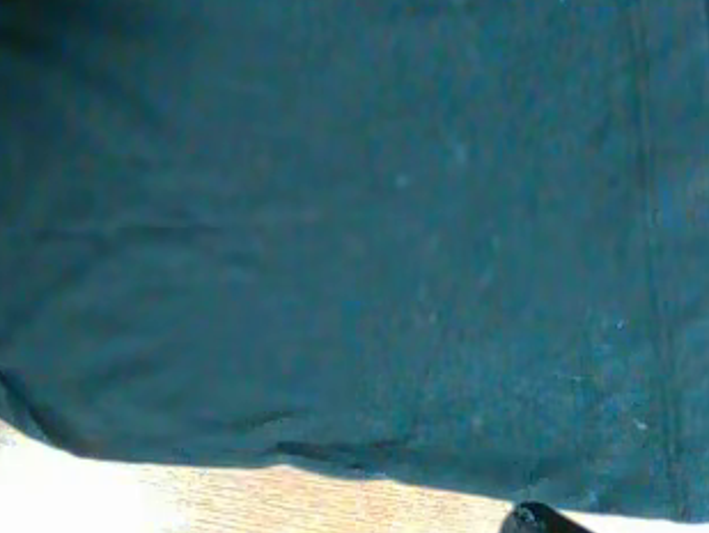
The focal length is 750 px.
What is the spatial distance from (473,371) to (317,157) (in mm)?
111

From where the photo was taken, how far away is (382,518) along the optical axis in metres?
0.336

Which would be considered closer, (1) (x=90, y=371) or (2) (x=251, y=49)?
(2) (x=251, y=49)

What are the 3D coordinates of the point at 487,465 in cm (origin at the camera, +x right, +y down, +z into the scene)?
(5.3, 8.2, 32.2)

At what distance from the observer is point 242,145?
0.336 m

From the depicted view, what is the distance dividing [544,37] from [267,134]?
0.385 ft

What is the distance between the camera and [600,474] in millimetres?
313

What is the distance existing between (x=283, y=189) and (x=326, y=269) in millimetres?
41

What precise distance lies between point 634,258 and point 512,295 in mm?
45

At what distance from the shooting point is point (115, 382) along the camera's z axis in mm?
357

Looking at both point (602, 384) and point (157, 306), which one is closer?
point (602, 384)

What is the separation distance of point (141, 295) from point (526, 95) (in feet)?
0.629

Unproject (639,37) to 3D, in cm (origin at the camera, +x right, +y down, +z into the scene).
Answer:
(10.2, -8.4, 30.1)

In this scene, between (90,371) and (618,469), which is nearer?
(618,469)

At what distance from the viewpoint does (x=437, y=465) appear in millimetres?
326

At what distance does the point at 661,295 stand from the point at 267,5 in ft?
0.651

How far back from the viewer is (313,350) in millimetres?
335

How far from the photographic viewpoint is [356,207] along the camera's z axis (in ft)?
1.074

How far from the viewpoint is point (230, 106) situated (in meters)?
0.336

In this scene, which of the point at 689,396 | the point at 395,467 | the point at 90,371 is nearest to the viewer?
the point at 689,396

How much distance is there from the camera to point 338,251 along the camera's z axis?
0.330m

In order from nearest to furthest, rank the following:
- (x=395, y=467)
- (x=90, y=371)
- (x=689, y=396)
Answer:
(x=689, y=396) → (x=395, y=467) → (x=90, y=371)

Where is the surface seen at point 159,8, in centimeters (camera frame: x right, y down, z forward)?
(-9.1, -12.2, 34.0)
